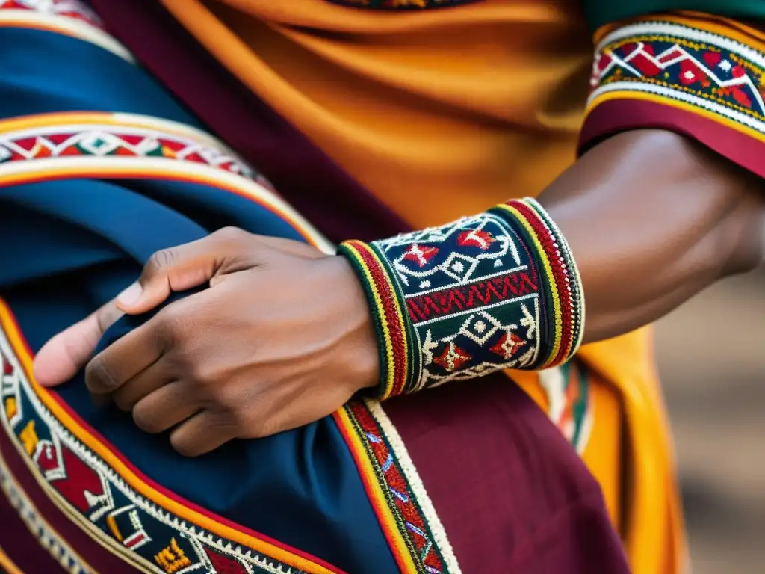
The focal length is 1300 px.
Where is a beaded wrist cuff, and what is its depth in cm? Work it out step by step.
Pixel: (472, 297)
Edge pixels: (373, 315), (577, 279)
Span in pixels = √((577 - 373)² + (315 - 279)²) = 207 px
True span ≈ 9.5 cm
Depth = focal length · true span / span in pixels = 1300 · 9.5 / 207 = 59.7 cm
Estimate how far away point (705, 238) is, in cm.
63.4
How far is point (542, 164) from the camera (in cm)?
72.6
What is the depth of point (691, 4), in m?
0.622
